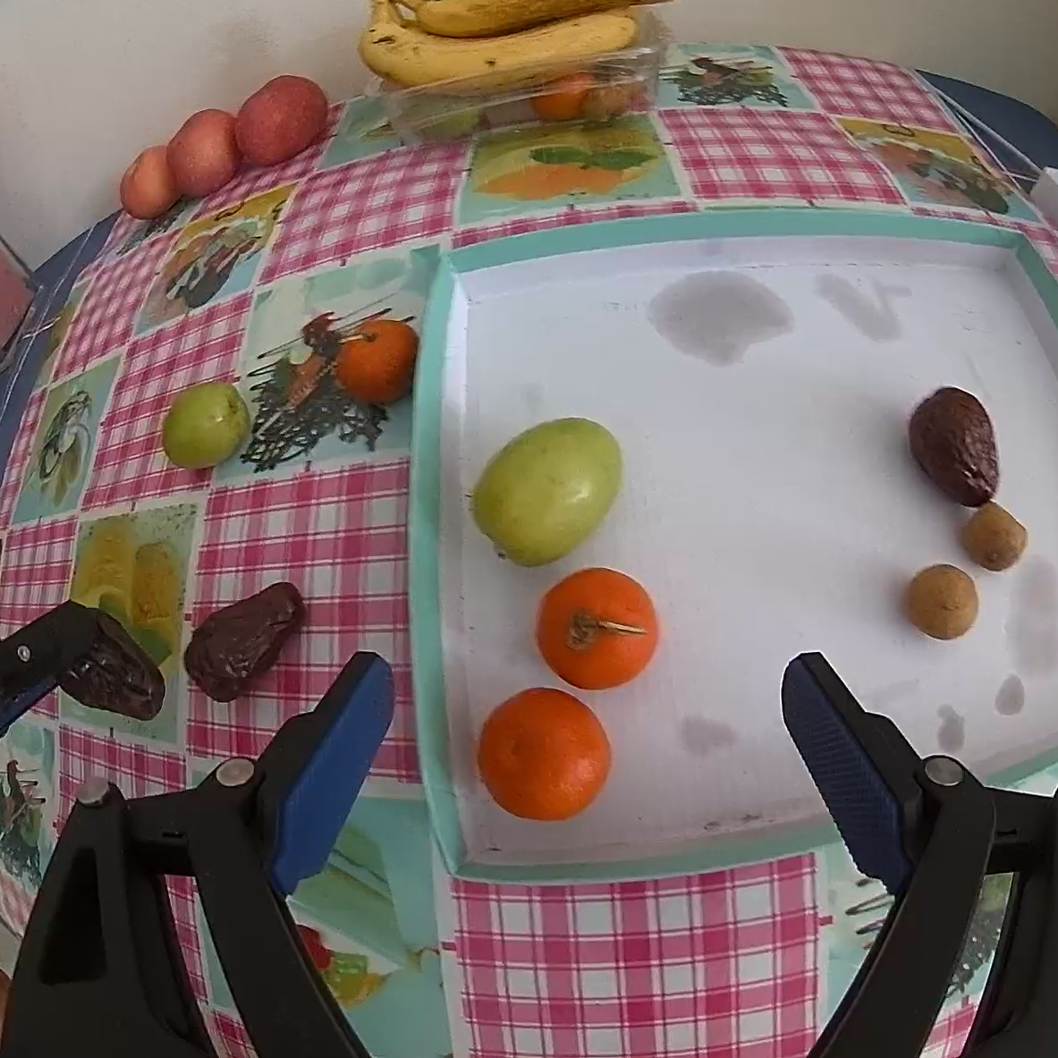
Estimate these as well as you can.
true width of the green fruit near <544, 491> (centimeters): 4.7
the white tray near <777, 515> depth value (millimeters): 179
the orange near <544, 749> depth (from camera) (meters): 0.133
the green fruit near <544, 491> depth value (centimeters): 15.3
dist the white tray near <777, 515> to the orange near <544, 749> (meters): 0.108
